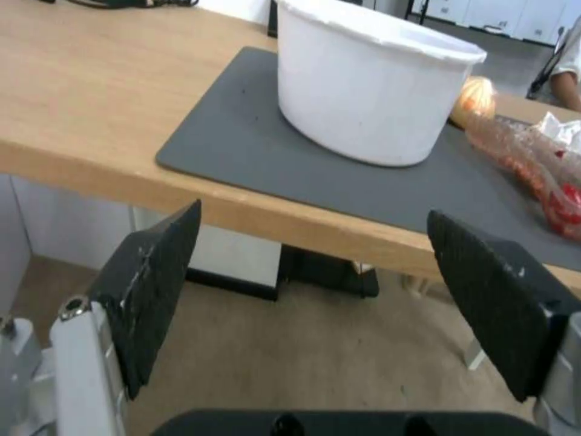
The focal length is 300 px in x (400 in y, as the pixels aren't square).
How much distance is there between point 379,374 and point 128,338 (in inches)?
44.55

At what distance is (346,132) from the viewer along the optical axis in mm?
297

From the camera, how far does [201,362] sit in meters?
0.992

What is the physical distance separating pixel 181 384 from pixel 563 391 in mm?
1023

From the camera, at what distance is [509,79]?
277.8cm

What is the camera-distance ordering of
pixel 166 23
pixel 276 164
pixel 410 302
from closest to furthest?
pixel 276 164, pixel 166 23, pixel 410 302

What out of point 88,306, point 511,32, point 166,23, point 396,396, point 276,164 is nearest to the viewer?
point 88,306

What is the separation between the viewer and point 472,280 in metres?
0.097

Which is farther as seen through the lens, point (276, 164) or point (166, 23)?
point (166, 23)

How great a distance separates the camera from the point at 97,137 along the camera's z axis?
26.6 cm

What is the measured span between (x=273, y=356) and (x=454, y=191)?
2.830 ft

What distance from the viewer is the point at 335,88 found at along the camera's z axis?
0.278 metres

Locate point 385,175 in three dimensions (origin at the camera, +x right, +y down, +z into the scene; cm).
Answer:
(9.8, -3.4, 30.5)

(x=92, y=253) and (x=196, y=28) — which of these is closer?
(x=196, y=28)

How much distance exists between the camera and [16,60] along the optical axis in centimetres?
33.6

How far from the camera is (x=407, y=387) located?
1.062 meters

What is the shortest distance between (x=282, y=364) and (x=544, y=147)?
874 millimetres

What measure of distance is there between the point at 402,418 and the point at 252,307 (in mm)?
1158

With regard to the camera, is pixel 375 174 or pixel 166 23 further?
pixel 166 23

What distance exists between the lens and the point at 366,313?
49.37 inches

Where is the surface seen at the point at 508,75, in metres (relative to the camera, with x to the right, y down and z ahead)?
(2.047, -1.020, 2.764)

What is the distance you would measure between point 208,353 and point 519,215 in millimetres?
948

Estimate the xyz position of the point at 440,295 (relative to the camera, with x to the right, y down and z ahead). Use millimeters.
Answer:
(731, 274, 1432)
